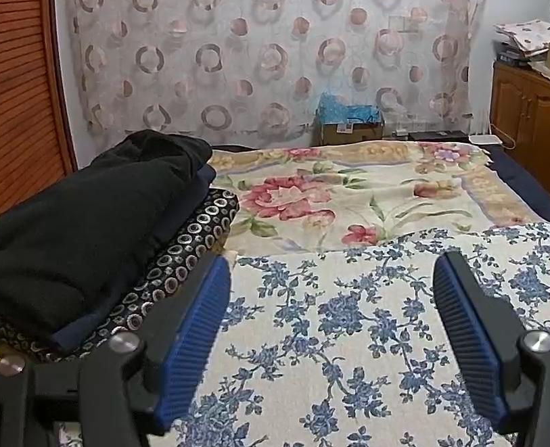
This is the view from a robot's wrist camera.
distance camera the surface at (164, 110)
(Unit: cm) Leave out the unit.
215.7

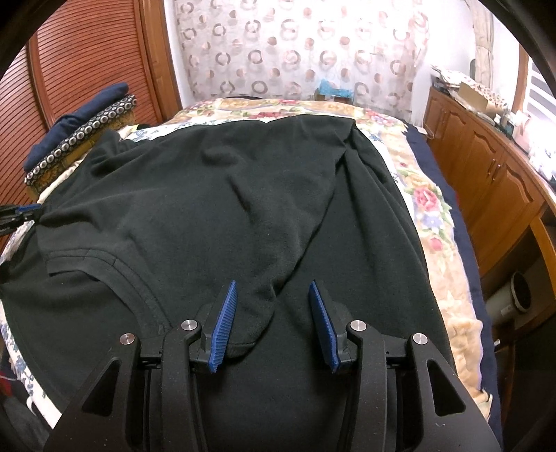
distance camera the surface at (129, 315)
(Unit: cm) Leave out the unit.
11.4

